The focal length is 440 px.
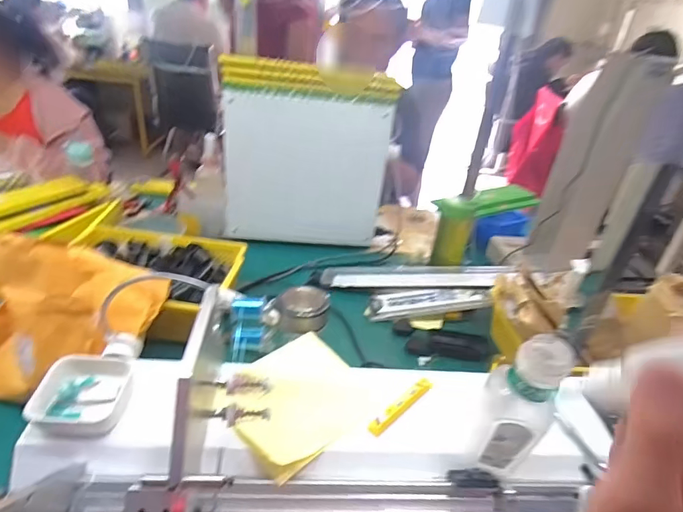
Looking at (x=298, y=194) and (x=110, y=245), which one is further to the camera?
(x=298, y=194)

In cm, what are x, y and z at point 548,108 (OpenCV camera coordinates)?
(110.0, -77.8, 237.7)

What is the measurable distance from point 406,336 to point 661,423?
0.627 m

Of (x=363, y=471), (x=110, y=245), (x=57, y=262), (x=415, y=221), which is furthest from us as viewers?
(x=415, y=221)

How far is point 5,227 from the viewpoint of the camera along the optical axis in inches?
34.18

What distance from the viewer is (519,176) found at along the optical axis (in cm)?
259.4

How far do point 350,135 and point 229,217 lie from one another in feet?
1.127

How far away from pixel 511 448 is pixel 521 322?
270 mm

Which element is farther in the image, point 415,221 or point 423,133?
point 423,133

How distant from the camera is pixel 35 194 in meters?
0.912

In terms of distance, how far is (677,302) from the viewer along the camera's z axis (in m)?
0.650

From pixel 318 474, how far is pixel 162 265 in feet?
1.794

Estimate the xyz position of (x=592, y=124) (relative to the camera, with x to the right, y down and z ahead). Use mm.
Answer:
(459, -238, 815)

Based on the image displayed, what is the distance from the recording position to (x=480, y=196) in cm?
119.2

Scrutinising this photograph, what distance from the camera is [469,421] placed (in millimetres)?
463

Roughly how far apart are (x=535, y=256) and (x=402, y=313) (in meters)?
0.323

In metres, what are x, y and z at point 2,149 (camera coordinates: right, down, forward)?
(-0.905, -0.282, 1.191)

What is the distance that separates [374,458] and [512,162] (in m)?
2.594

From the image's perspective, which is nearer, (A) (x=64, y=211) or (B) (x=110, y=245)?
(B) (x=110, y=245)

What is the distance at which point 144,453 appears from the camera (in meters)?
0.407

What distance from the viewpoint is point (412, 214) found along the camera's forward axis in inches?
45.90

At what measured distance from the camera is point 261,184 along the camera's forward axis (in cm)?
101.0

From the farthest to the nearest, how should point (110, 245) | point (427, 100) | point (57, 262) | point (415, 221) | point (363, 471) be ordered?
point (427, 100)
point (415, 221)
point (110, 245)
point (57, 262)
point (363, 471)
